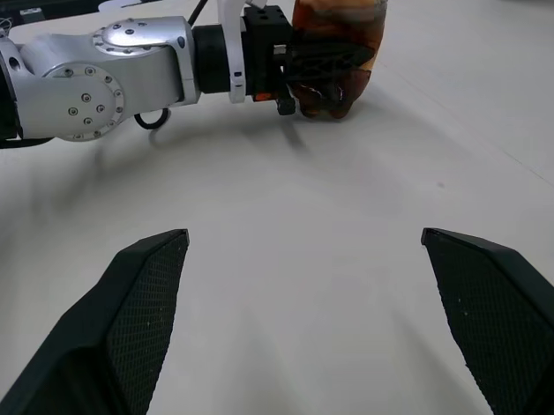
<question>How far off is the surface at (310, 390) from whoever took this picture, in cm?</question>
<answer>16.3</answer>
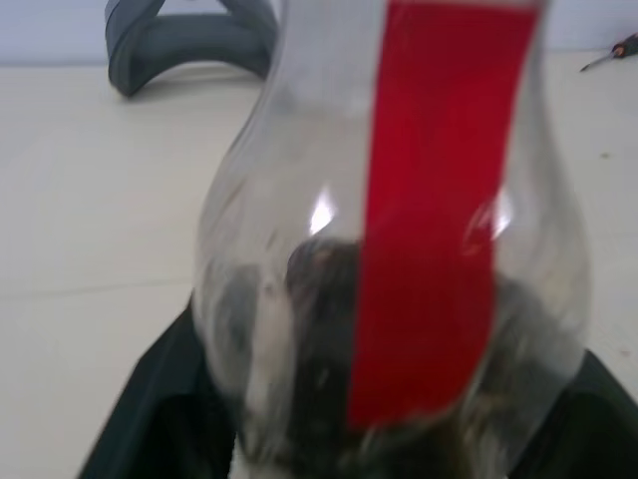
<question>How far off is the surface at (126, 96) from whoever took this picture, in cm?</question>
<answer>35.7</answer>
